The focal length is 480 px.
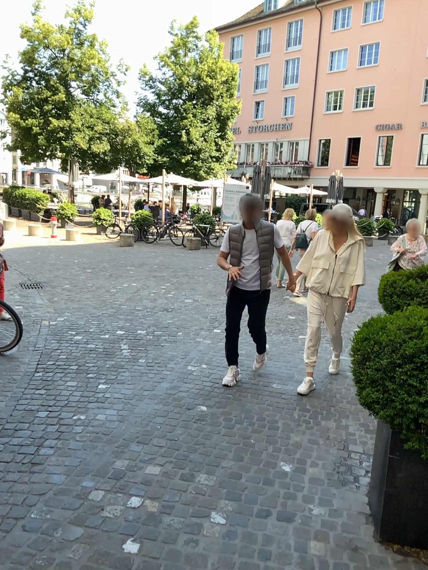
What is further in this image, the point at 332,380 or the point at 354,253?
the point at 332,380

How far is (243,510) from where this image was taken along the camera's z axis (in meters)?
2.55

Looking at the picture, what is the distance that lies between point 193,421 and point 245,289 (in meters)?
1.26

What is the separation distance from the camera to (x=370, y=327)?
2.46m

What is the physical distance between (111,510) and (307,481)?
1.15 m

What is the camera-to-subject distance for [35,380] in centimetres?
422

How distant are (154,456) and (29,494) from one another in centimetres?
77

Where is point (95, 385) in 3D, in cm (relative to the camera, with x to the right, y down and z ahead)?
(-105, 90, 419)

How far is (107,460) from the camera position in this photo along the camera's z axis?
2963 mm

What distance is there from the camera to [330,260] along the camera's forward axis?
4.26 m

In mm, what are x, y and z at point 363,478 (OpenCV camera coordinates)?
(907, 1195, 2904)

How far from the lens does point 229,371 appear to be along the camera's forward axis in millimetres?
4293

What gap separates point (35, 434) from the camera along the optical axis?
10.7ft

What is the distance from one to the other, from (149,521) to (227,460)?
0.76m

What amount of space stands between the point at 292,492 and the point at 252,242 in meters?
2.15

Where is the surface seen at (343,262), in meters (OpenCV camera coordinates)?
(1.14, -0.18, 4.23)

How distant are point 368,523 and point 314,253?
241 centimetres

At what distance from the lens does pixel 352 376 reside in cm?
249

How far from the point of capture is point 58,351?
16.4 ft
